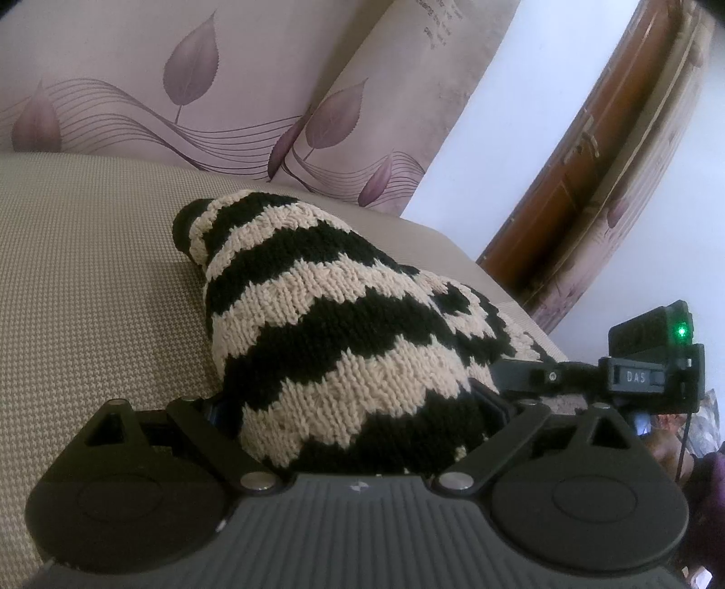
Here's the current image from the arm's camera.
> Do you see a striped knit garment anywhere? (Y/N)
Y
